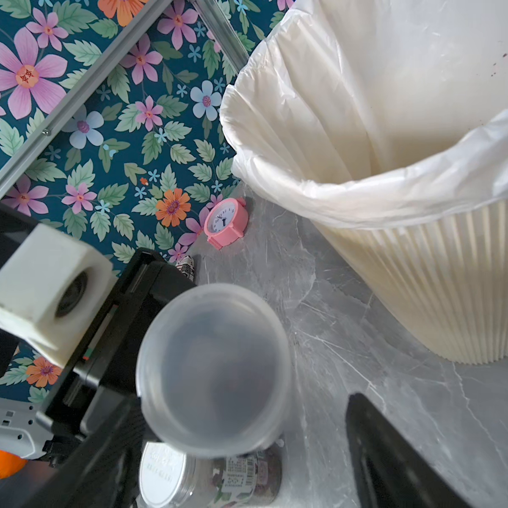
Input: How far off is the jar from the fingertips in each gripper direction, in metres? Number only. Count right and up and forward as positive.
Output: [-0.049, -0.191, 0.074]
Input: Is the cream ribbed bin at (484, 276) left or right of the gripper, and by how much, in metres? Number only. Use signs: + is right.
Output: 0.141
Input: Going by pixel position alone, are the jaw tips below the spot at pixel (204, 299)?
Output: Yes
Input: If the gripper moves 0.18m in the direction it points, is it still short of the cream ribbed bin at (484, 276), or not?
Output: No
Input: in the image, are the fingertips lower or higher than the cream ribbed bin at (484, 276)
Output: Lower
